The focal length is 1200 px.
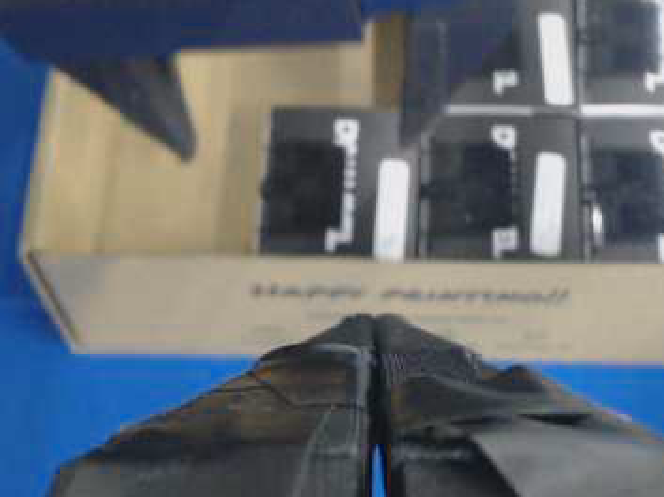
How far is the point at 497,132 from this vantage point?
0.34 m

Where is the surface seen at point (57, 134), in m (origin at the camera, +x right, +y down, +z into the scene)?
(-0.074, -0.031, 0.326)

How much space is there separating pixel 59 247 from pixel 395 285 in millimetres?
92

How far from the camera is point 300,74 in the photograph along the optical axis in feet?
1.31

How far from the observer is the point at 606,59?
349 millimetres

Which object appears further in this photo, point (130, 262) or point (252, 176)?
point (252, 176)

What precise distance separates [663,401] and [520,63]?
108 millimetres

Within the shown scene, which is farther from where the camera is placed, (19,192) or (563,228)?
(19,192)

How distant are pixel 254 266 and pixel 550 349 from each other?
9.5 centimetres

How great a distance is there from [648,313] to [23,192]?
0.20m

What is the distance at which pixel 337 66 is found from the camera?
400mm

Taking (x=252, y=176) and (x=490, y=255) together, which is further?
(x=252, y=176)

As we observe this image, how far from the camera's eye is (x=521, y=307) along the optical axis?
1.080 feet

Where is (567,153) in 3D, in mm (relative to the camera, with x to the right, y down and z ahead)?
(66, -27, 336)

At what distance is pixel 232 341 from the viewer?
1.165ft

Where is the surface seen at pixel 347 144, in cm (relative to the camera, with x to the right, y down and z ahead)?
(0.4, -3.0, 34.1)

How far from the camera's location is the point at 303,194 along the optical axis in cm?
33.5

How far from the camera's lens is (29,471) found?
0.34 metres

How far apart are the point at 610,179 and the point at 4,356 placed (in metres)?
0.18

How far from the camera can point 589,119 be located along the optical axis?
1.116ft

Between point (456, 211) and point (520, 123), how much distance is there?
0.03 meters
